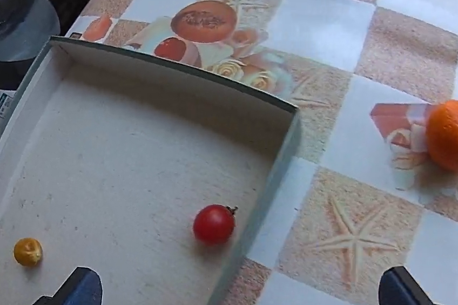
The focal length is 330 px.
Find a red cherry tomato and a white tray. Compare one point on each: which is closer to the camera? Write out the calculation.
Red cherry tomato: pixel (215, 221), depth ≈ 17.4 cm
White tray: pixel (116, 145), depth ≈ 21.6 cm
Depths: 17.4 < 21.6
Answer: red cherry tomato
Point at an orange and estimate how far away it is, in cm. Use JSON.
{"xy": [456, 135], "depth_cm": 14.1}
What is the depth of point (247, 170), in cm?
19.2
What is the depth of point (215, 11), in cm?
23.1
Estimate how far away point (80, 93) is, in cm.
23.8
